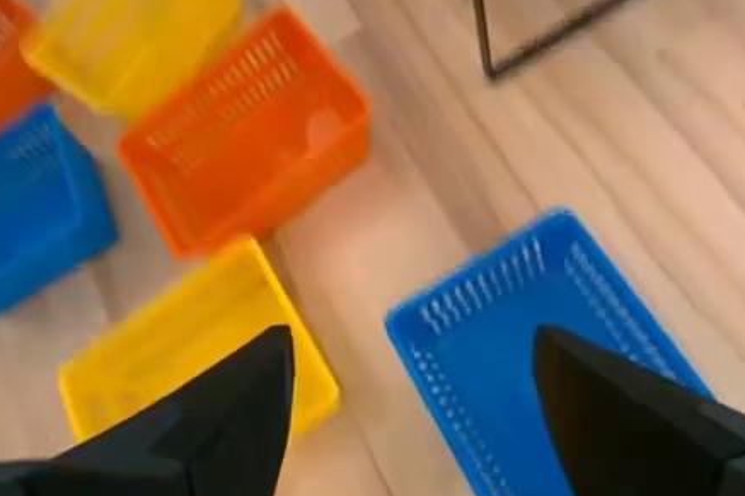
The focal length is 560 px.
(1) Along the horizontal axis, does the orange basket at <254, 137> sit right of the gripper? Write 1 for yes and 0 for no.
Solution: 0
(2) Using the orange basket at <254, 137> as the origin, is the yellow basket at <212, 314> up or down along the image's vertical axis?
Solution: down
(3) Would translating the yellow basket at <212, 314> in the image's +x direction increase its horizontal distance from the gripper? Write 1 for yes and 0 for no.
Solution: 0
